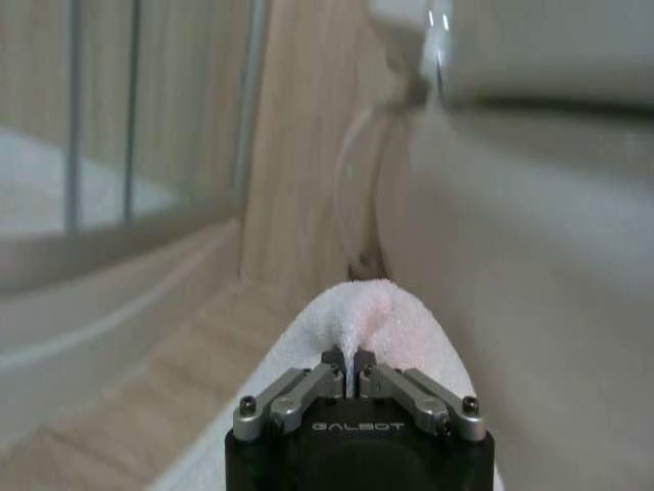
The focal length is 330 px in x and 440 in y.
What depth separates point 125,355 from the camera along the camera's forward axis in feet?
1.746

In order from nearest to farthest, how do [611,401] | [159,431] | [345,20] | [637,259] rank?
[637,259] → [611,401] → [159,431] → [345,20]

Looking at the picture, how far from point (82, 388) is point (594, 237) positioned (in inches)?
23.66

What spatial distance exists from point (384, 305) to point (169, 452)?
1.321 ft

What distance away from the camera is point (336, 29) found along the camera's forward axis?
2.531 feet

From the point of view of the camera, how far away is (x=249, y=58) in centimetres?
77.1

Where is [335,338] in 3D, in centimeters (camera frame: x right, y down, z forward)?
(0.3, 3.9, 20.0)

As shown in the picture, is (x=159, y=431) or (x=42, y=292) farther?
(x=159, y=431)

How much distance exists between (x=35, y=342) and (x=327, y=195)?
591 mm

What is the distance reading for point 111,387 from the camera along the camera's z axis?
51.1 cm

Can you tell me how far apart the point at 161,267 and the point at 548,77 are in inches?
23.48

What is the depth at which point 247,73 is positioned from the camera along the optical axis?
0.776 metres

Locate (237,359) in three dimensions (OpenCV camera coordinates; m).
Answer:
(-0.185, 0.160, 0.649)

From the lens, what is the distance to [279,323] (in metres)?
0.790

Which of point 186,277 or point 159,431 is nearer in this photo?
point 159,431

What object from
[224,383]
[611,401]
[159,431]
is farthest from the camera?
[224,383]

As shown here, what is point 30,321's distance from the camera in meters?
0.402

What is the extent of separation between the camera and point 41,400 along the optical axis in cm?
42.7

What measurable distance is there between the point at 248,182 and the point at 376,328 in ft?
2.335

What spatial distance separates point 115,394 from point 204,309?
0.252 m

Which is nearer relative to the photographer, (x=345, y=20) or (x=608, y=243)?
(x=608, y=243)

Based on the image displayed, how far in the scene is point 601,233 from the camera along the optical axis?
0.566 feet

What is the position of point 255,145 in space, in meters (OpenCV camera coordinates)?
(-0.193, -0.201, 0.841)
